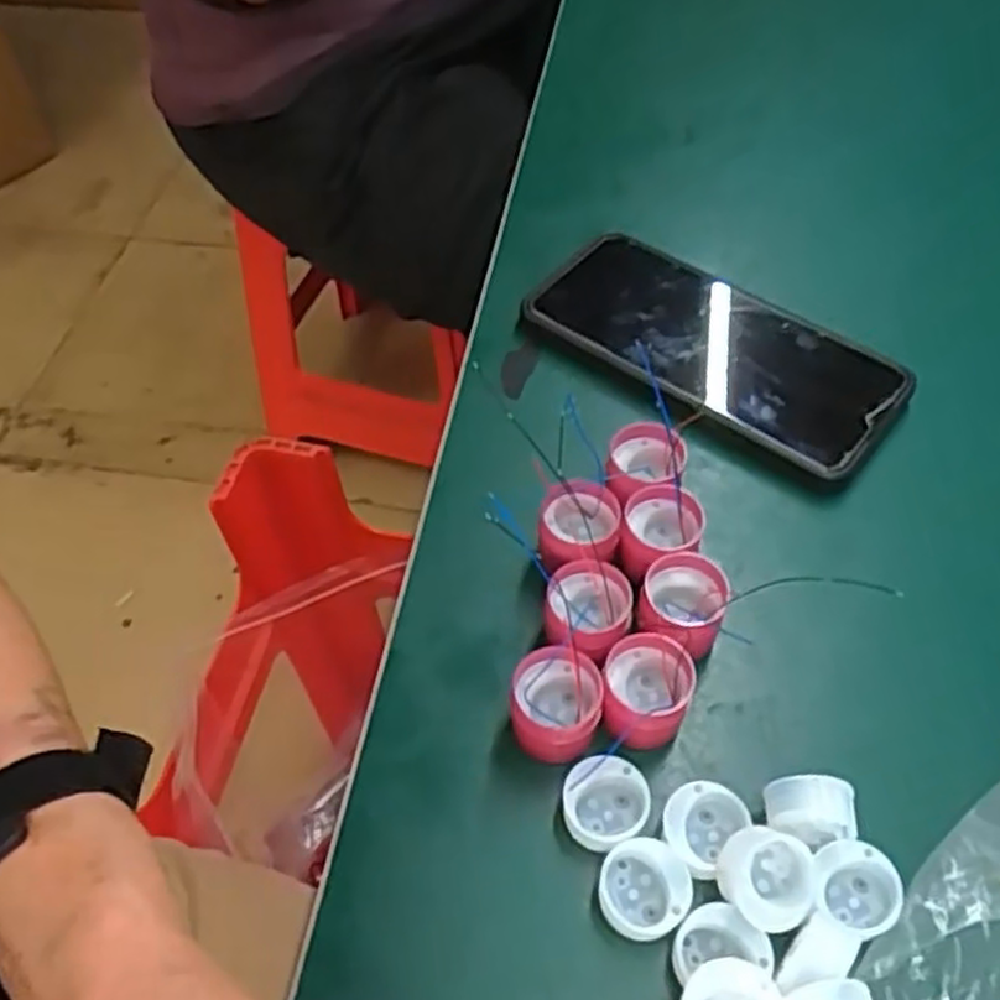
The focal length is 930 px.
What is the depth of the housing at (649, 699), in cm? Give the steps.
Edge pixels: (649, 632), (649, 750)
Physical span across the view ≈ 4.0 cm
Span in pixels = 750 - 632 = 118 px
Distance = focal length * physical span / span in pixels = 930 * 4.0 / 118 = 31.5 cm
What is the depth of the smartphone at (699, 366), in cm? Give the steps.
Edge pixels: (557, 272), (886, 434)
Physical span across the view ≈ 16.6 cm
Span in pixels = sqrt((886 - 557)^2 + (434 - 272)^2) = 367 px
Distance = focal length * physical span / span in pixels = 930 * 16.6 / 367 = 42.1 cm
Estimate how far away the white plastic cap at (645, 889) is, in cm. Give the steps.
Edge pixels: (645, 837), (645, 942)
Physical span across the view ≈ 3.2 cm
Span in pixels = 942 - 837 = 105 px
Distance = focal length * physical span / span in pixels = 930 * 3.2 / 105 = 28.3 cm
